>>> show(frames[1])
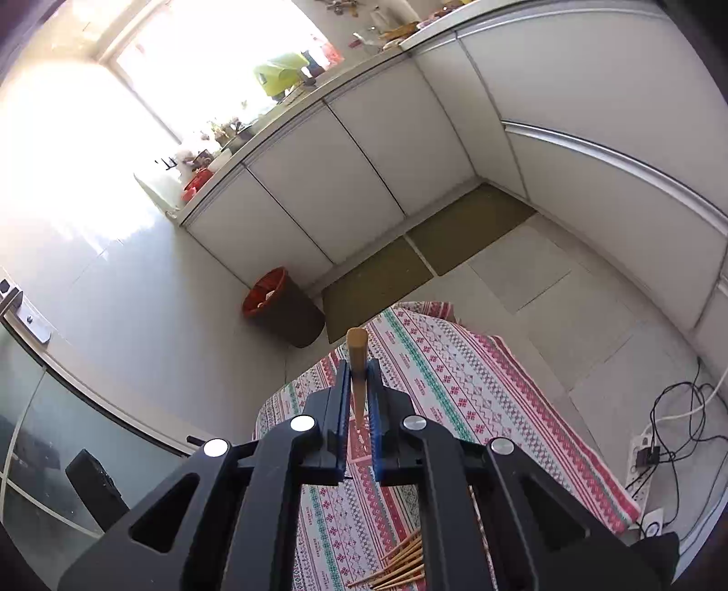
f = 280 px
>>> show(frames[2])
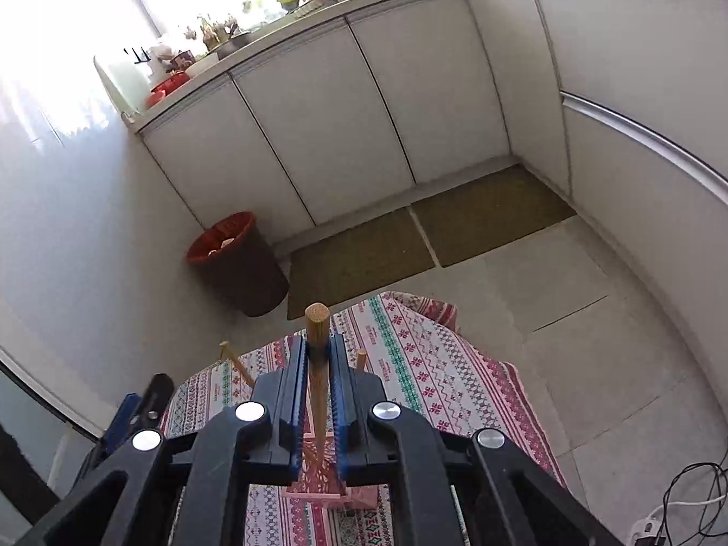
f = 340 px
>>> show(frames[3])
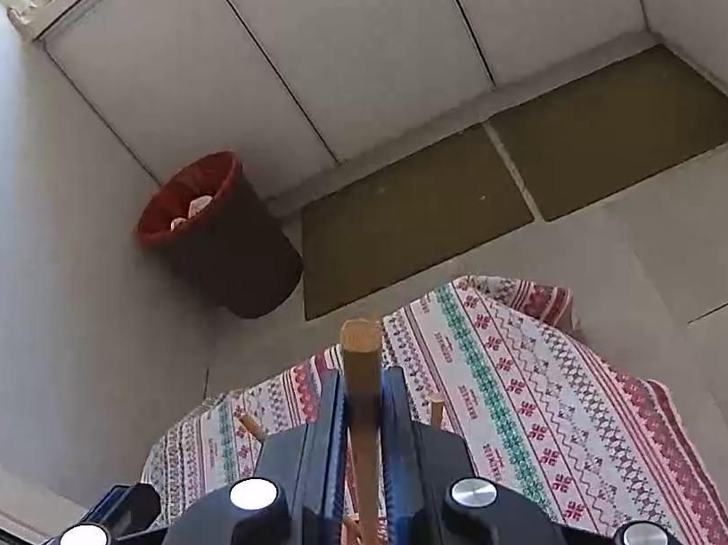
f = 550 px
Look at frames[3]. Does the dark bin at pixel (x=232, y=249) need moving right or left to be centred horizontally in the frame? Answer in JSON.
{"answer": "right"}
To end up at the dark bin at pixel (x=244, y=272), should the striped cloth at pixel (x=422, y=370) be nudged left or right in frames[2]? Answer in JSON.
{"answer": "left"}
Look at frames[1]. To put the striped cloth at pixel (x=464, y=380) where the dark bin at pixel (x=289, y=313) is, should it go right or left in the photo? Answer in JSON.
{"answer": "left"}
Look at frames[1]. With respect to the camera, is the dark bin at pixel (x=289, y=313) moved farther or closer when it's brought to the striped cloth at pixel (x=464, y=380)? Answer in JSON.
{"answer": "closer"}
